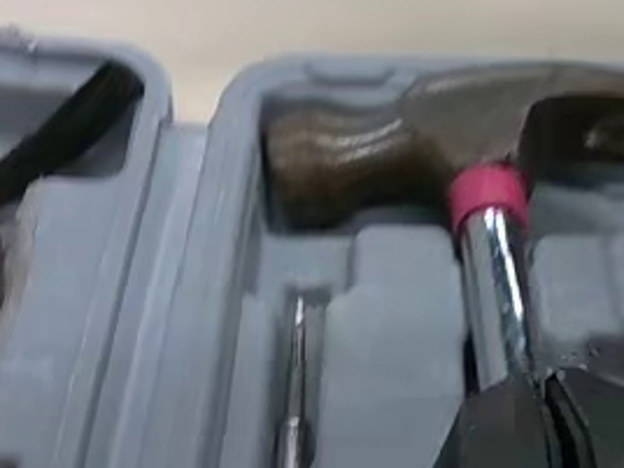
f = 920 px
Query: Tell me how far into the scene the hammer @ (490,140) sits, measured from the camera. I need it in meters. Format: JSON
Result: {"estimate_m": 0.153}
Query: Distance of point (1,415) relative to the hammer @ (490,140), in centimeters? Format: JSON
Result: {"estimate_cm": 8.4}
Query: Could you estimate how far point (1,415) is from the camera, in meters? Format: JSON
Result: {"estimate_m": 0.124}
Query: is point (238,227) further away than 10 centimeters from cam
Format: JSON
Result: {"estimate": true}
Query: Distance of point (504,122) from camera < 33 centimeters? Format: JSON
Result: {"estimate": true}
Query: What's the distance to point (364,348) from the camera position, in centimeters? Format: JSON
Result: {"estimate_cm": 12.8}
